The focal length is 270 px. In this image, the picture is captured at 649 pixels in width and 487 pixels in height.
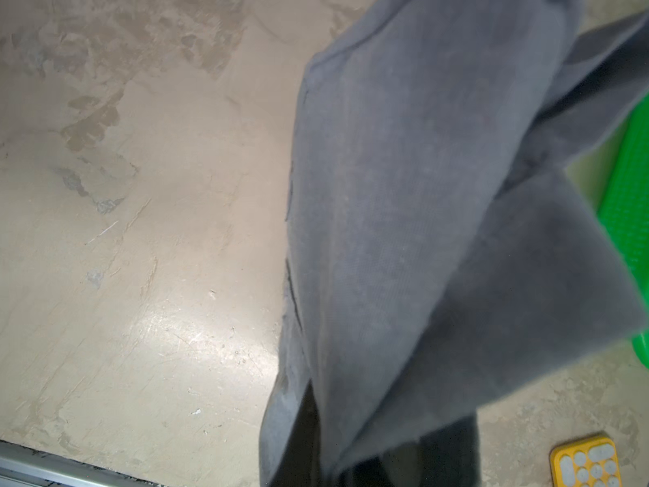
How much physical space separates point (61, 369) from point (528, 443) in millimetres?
548

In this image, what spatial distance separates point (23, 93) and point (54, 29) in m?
0.065

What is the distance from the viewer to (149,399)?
0.969 feet

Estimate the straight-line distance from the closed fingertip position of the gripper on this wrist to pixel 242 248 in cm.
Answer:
22.5

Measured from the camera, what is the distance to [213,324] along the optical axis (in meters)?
0.298

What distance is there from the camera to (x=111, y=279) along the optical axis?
0.285 m

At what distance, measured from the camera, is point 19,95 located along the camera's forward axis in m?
0.268

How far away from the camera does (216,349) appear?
300mm

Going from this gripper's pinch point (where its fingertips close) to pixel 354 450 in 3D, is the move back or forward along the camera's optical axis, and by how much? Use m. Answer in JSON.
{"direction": "back", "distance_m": 0.032}

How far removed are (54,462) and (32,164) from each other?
0.940 feet

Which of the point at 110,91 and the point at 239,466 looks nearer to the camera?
the point at 110,91

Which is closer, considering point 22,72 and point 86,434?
point 22,72

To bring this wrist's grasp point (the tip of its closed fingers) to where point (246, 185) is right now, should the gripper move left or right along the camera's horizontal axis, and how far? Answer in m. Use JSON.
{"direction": "left", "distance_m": 0.083}

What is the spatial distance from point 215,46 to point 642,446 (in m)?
0.715

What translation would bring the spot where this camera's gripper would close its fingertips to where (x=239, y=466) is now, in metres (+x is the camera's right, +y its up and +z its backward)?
(-0.095, -0.184, -0.215)

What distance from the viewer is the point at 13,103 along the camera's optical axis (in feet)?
0.878

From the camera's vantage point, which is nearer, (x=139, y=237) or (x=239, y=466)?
(x=139, y=237)

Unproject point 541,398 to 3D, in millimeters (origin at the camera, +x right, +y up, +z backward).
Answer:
(279, -186, -347)

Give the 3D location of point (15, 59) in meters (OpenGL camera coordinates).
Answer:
(-0.297, 0.166, -0.266)

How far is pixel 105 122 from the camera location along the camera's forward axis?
27.6cm

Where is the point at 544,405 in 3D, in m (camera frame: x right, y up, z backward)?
(0.283, -0.194, -0.348)

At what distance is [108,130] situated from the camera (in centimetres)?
27.7

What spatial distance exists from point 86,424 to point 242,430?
159mm

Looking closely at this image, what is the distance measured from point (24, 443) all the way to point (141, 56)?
0.387m

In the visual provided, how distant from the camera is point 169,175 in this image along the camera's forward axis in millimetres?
285
